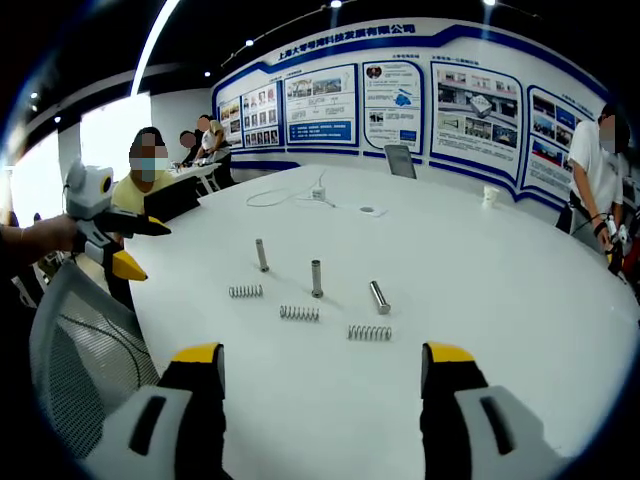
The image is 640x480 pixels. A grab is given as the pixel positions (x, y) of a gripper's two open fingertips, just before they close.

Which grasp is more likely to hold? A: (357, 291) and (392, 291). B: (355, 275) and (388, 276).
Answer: A

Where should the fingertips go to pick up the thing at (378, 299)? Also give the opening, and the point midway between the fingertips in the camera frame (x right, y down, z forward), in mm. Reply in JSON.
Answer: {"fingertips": [[367, 301], [390, 297]], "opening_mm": 34, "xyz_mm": [78, 73, 283]}

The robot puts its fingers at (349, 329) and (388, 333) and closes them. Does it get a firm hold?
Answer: No

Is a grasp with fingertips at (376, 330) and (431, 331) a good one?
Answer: No

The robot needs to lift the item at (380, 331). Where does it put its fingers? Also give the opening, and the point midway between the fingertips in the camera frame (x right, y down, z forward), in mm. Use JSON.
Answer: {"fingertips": [[333, 330], [404, 334]], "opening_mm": 88, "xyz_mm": [55, 104, 235]}

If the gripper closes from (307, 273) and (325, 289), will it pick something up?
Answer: Yes

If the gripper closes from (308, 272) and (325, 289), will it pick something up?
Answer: Yes

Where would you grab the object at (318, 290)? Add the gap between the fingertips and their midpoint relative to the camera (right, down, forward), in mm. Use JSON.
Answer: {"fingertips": [[305, 281], [328, 280]], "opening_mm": 32, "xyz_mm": [-9, 46, 288]}

